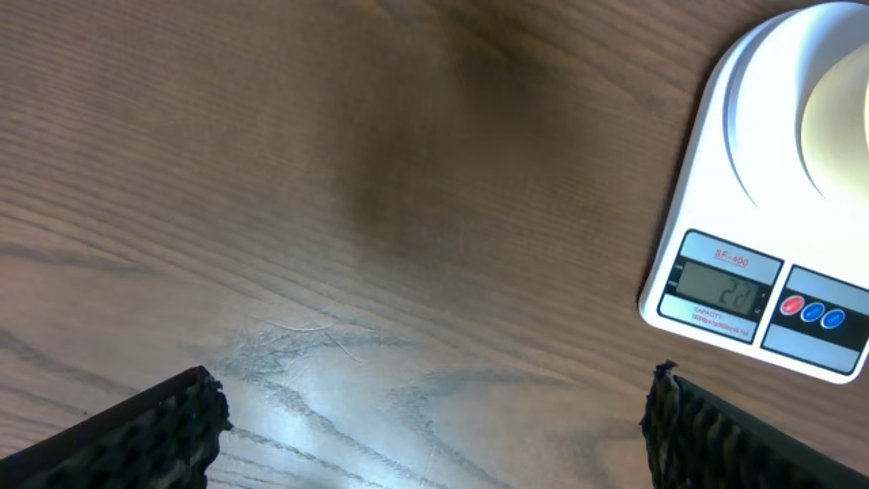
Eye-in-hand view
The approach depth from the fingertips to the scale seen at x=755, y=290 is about 15.6 centimeters.
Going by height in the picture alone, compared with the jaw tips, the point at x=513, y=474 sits lower.
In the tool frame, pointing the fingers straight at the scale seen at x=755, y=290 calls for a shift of 19.3 centimeters to the right and 6.8 centimeters down.
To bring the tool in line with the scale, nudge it right.
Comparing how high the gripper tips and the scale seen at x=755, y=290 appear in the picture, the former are lower.
